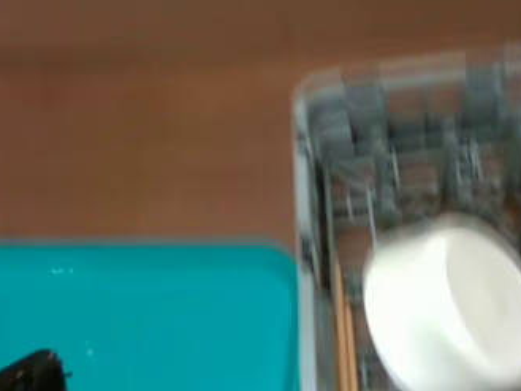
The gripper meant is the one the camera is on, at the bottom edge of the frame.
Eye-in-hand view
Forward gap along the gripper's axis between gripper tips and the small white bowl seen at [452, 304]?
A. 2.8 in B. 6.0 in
B. 6.0 in

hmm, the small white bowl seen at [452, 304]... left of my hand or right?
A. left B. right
B. right

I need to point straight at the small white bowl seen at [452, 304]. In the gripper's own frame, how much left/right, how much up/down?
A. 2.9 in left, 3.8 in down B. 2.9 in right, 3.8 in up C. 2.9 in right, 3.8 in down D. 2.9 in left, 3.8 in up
C. 2.9 in right, 3.8 in down

